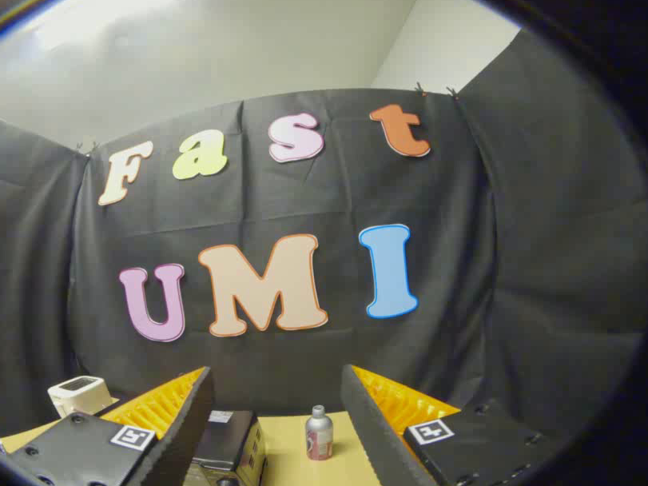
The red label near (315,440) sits 392mm from the camera.
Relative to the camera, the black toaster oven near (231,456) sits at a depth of 247mm.
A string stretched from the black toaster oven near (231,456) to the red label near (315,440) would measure 212mm.
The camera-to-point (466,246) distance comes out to 749mm.
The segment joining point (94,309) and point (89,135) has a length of 1107mm.
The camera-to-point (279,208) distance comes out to 784mm.
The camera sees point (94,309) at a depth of 714mm.
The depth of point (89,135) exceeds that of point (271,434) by 345mm.
